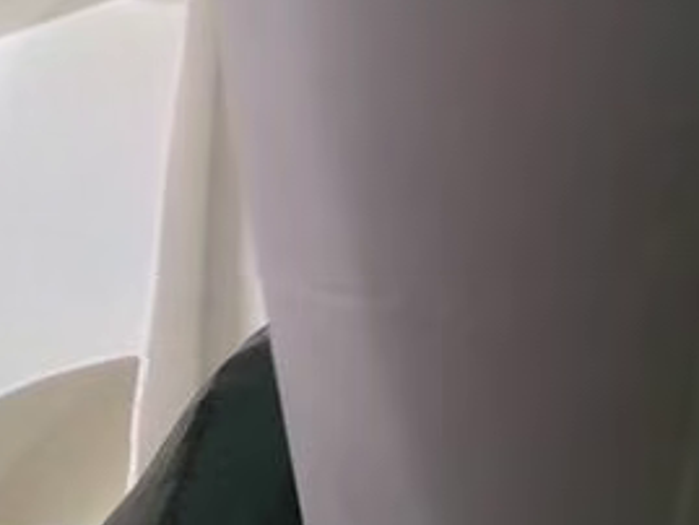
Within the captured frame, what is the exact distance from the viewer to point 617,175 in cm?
5.1

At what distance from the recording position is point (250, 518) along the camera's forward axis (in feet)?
0.208

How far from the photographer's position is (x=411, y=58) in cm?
5.2

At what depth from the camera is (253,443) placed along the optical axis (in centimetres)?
6.7

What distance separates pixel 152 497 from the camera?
2.58 inches

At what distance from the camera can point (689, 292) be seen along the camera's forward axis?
0.176 feet
